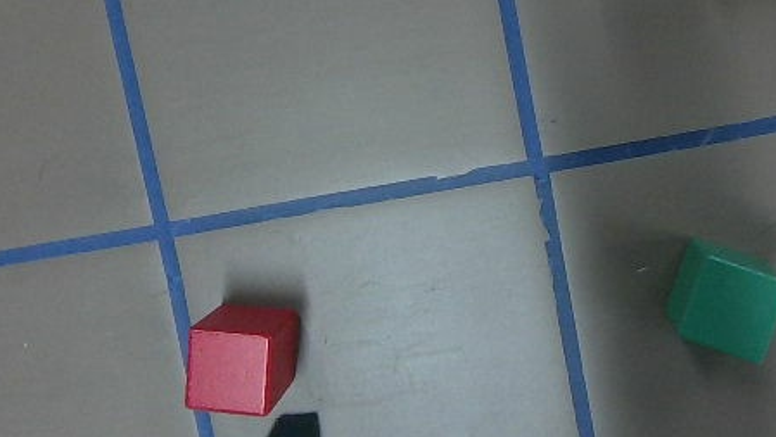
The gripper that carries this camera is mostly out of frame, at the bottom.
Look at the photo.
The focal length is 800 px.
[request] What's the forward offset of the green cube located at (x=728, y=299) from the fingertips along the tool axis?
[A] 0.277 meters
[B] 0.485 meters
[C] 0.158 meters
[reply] [A] 0.277 meters
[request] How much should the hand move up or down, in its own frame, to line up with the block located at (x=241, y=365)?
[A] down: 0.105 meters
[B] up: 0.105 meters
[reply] [A] down: 0.105 meters
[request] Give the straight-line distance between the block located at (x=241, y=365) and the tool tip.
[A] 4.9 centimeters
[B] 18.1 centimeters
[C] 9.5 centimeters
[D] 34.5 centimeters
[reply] [D] 34.5 centimeters
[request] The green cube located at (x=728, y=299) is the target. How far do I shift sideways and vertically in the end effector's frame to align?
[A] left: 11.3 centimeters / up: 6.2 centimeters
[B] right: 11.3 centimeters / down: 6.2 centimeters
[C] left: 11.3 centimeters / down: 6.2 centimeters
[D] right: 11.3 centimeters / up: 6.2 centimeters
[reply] [B] right: 11.3 centimeters / down: 6.2 centimeters
